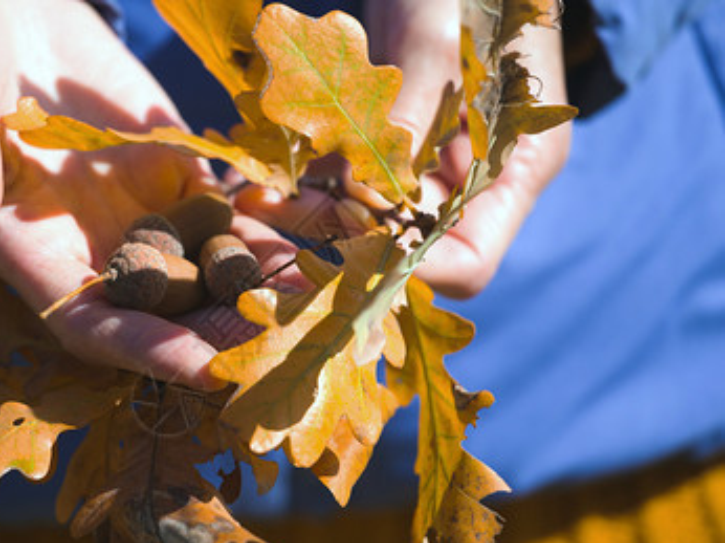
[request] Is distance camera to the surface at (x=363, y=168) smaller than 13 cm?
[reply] No
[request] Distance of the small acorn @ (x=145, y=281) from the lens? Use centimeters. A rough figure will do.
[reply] 31 cm
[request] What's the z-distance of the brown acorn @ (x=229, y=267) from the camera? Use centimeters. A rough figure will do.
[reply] 32 cm
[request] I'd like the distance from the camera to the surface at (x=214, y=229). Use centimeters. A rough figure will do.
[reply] 35 cm
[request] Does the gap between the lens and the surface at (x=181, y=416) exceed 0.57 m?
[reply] No
